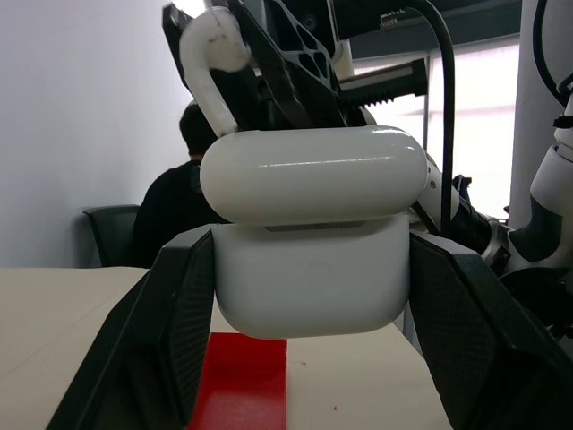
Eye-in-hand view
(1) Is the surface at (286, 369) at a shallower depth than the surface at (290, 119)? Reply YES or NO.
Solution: NO
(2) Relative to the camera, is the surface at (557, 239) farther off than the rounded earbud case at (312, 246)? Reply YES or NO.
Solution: YES
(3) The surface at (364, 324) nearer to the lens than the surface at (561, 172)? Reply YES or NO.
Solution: YES
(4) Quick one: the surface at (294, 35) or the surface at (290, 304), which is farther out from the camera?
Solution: The surface at (294, 35)
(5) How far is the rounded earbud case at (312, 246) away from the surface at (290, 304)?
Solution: 1.5 cm
